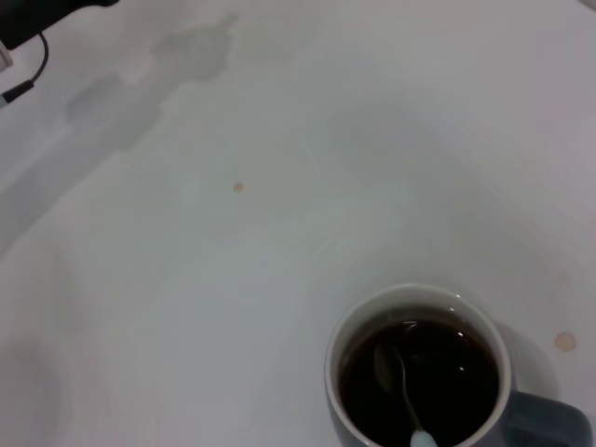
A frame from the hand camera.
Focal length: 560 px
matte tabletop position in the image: x=232, y=234
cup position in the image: x=419, y=372
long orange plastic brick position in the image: Not in the image.
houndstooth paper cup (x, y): Houndstooth paper cup not found.
